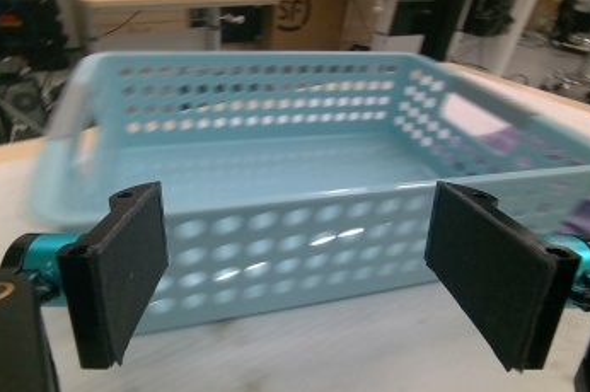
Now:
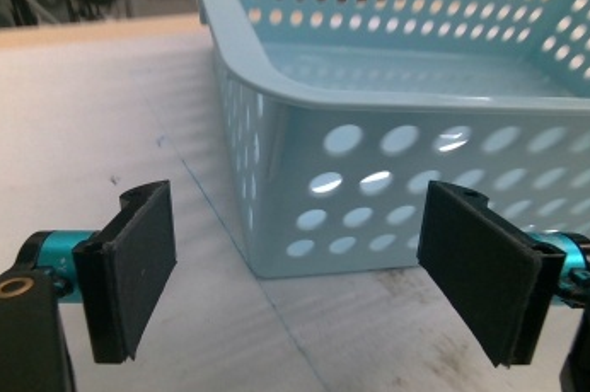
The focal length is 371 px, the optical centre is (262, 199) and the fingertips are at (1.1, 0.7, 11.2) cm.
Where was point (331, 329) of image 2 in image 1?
[159, 372]
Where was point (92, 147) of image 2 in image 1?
[1, 248]
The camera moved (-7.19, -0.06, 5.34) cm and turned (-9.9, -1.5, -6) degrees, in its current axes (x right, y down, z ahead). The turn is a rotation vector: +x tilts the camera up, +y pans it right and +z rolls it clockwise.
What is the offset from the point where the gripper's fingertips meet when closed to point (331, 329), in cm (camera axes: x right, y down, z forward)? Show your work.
Same point in image 1: (159, 372)
Lens distortion: small
Corrected for the turn = (159, 372) rotated by (9.9, 1.5, 6) degrees = (162, 288)
Shift in x = 162 - 331 = -169 px
Pixels from centre = 162 - 262 = -100 px
Depth = (focal length * move right - pixels from centre * move ahead) / shift = (371 * (-7.19) - (-100) * 5.34) / (-169) = (-2667.49 - (-534)) / (-169) = -2133.49 / (-169) = 12.6 cm
Right of the camera = (x - centre x) * depth / focal length = (331 - 262) * 12.6 / 371 = 2.3 cm
Down from the camera = (y - centre y) * depth / focal length = (329 - 199) * 12.6 / 371 = 4.4 cm
From the fingertips = (right, down, depth) - fingertips = (2.3, 4.4, 12.6) - (1.1, 0.7, 11.2) = (1.2, 3.7, 1.4) cm
If I closed now, would that point be between the fingertips? no
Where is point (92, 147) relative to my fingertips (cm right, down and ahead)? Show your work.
Same point in image 1: (1, 248)
Lens distortion: small
Corrected for the turn = (1, 248) rotated by (9.9, 1.5, 6) degrees = (15, 157)
Shift in x = 15 - 92 = -77 px
Pixels from centre = 15 - 262 = -247 px
Depth = (focal length * move right - pixels from centre * move ahead) / shift = (371 * (-7.19) - (-247) * 5.34) / (-77) = (-2667.49 - (-1318.98)) / (-77) = -1348.51 / (-77) = 17.5 cm
Right of the camera = (x - centre x) * depth / focal length = (92 - 262) * 17.5 / 371 = -8.0 cm
Down from the camera = (y - centre y) * depth / focal length = (147 - 199) * 17.5 / 371 = -2.5 cm
From the fingertips = (right, down, depth) - fingertips = (-8.0, -2.5, 17.5) - (1.1, 0.7, 11.2) = (-9.1, -3.2, 6.3) cm
If I closed now, would that point be between the fingertips? no
